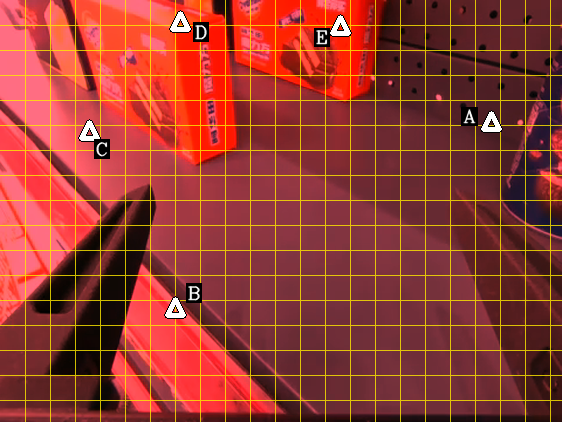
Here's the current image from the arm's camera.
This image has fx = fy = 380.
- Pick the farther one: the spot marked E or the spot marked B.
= spot marked E
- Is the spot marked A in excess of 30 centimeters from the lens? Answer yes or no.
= Yes
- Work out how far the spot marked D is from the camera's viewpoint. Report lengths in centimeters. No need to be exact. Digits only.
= 26
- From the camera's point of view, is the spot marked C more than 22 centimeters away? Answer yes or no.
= Yes
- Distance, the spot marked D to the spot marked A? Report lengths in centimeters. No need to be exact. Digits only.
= 29
